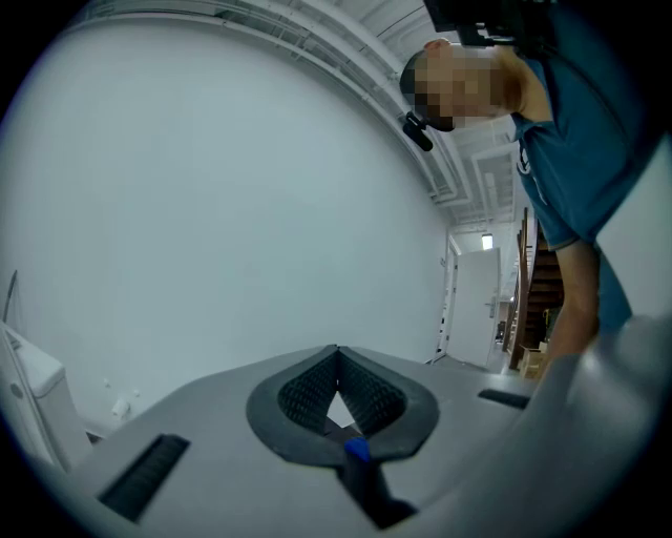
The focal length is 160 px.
Prompt: So how far away from us is the door located at [474, 305] in this picture?
Options: 2086 millimetres | 950 millimetres
Response: 2086 millimetres

Prompt: What's the 3D distance the door located at [474, 305] to the spot at pixel [428, 190]?
Options: 3575 millimetres | 1969 millimetres
Response: 1969 millimetres

Prompt: the depth at the spot at pixel [395, 342]?
Options: 720 millimetres | 2131 millimetres | 1239 millimetres
Response: 1239 millimetres

Prompt: For the spot at pixel [402, 147] and the spot at pixel [310, 266], how much farther from the camera is the first?
Options: 275 millimetres | 575 millimetres
Response: 575 millimetres

